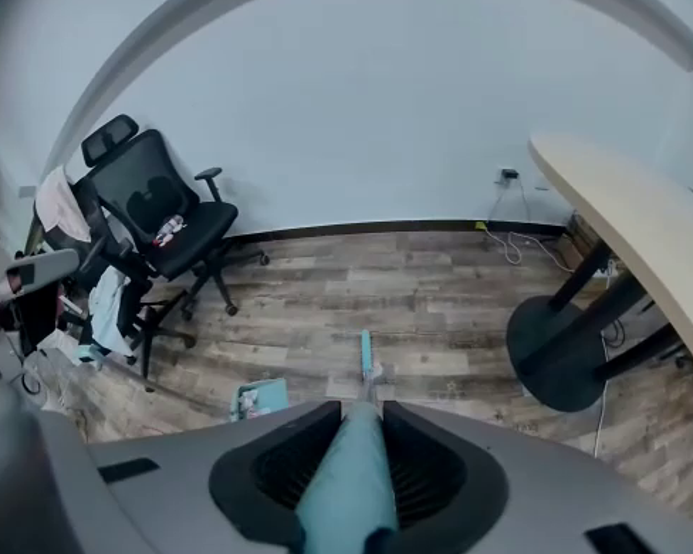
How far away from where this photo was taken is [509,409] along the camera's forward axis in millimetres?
591

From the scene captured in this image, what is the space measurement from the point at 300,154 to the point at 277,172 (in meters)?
0.18

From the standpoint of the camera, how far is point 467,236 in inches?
47.73

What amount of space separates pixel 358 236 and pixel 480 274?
0.78m

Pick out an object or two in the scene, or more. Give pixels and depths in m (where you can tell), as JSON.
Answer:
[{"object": "pale teal dustpan", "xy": [264, 398], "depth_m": 0.823}, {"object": "teal broom handle", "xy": [347, 497]}]

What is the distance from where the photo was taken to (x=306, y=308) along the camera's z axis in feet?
3.61

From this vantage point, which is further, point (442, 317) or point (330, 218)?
point (330, 218)

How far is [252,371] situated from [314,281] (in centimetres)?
57.5

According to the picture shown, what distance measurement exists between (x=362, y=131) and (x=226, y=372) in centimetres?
134.6

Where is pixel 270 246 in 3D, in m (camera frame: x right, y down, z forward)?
(-0.551, -0.225, 1.523)

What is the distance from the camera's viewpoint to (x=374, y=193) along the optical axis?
3.850 feet

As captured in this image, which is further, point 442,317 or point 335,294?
point 335,294

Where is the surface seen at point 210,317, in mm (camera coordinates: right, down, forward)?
(-848, 236, 1210)

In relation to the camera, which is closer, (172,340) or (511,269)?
(511,269)

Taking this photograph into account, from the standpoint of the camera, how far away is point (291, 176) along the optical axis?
1162 mm

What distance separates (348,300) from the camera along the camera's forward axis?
1.08m

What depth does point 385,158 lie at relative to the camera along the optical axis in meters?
1.00

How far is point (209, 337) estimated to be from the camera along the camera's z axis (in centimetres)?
111.4
